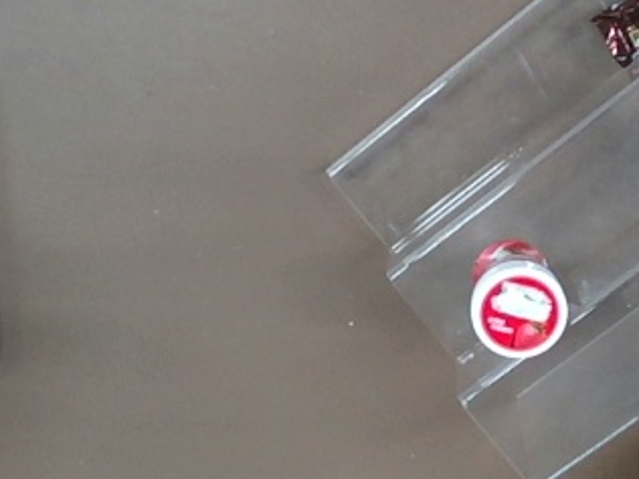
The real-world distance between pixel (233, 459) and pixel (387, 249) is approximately 0.210 metres.
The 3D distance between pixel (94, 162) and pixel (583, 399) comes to 0.388 metres.
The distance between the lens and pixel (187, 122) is 0.603 metres.
